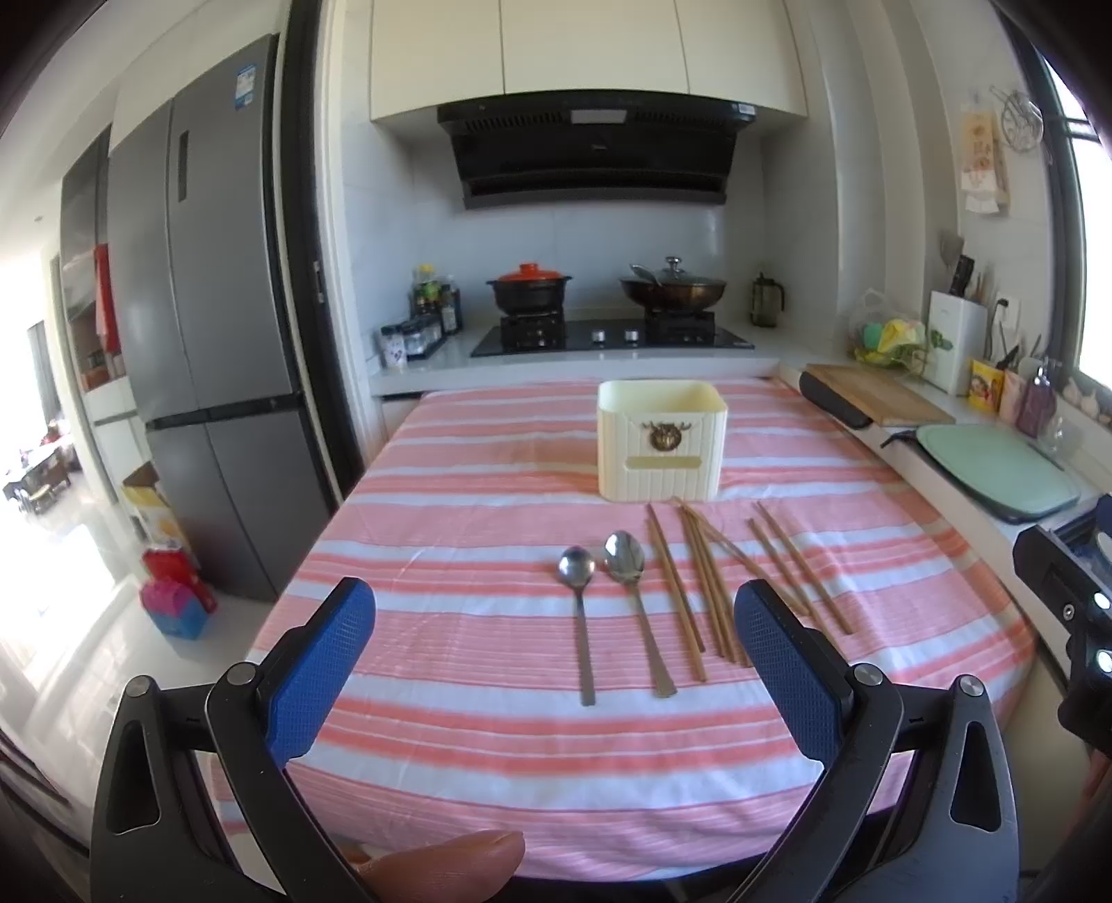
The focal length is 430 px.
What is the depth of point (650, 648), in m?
0.342
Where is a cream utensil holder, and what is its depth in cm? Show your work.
Pixel: (661, 431)
Endpoints: (598, 441), (723, 441)
Size in the image = 723 - 598 = 125 px
True size ≈ 15.6 cm
Depth = focal length × true size / size in the image = 430 × 15.6 / 125 = 53.7 cm
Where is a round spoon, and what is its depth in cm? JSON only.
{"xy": [577, 565], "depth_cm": 42.4}
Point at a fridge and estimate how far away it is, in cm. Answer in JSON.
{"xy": [244, 459], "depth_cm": 103.0}
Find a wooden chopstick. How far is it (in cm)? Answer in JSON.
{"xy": [797, 556], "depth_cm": 41.9}
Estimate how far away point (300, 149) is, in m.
0.642
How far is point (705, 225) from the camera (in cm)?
129.1
